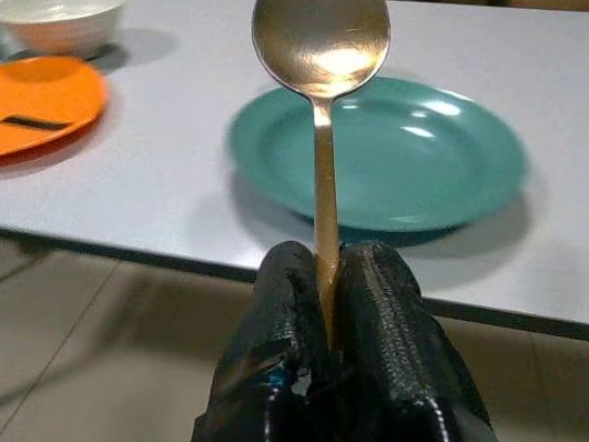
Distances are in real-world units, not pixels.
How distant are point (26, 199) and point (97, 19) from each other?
0.864 ft

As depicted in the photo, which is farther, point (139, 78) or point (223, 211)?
point (139, 78)

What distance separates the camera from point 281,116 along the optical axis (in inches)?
15.38

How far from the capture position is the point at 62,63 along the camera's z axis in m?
0.501

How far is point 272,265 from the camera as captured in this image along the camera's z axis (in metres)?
0.083

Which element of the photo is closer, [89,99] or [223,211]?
[223,211]

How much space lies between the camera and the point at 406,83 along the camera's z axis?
0.416 metres

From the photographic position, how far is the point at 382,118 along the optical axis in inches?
16.18

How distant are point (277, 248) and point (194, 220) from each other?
0.238 m

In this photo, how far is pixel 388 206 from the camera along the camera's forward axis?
0.325 m

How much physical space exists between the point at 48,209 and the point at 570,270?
0.363 metres

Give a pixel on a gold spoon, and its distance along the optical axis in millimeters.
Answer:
[320,39], 133 millimeters

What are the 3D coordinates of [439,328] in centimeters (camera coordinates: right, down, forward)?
(2.3, 1.7, 7.0)

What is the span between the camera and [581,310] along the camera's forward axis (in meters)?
0.260

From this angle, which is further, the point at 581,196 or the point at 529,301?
the point at 581,196

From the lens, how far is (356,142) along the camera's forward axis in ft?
1.278

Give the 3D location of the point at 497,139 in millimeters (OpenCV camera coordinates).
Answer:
(165, -67, 361)

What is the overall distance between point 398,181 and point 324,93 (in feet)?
0.751
